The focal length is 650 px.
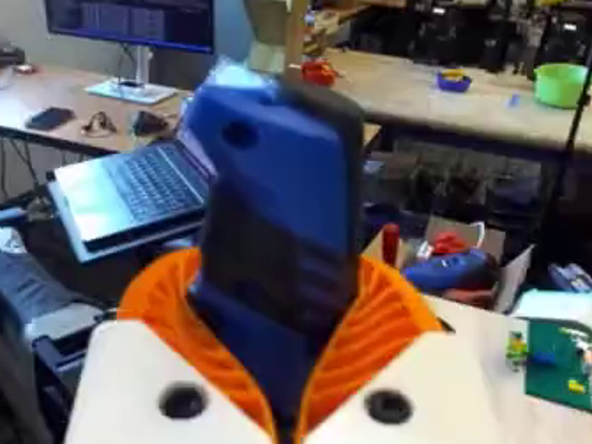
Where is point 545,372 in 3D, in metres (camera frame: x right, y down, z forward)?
(0.299, 0.181, 0.792)

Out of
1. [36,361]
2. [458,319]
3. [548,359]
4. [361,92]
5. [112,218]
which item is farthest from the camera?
[361,92]

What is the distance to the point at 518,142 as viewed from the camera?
6.706 ft

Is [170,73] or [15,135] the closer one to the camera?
[15,135]

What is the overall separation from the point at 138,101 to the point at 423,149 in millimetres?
1743

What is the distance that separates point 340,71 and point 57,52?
1255 millimetres

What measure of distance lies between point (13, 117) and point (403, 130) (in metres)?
1.188

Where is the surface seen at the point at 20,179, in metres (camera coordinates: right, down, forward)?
(-1.228, -0.190, 2.826)

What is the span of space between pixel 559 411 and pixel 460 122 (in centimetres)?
147.2

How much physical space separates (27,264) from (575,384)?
2.050ft

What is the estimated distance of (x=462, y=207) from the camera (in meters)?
2.825

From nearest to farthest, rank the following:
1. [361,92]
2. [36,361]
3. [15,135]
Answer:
[36,361]
[15,135]
[361,92]

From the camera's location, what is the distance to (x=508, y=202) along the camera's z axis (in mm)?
2844

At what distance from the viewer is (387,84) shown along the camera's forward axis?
2.447 meters

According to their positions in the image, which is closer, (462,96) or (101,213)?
(101,213)

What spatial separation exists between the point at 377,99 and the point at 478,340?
1.505m

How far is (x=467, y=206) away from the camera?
2.815 m

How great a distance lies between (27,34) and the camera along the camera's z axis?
2.621m

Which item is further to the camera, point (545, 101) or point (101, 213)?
point (545, 101)

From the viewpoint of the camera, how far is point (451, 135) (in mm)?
2096

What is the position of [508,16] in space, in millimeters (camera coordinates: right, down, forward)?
(1447, -1407, 4500)

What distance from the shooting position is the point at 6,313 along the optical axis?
47.5 centimetres

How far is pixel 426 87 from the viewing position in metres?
2.446
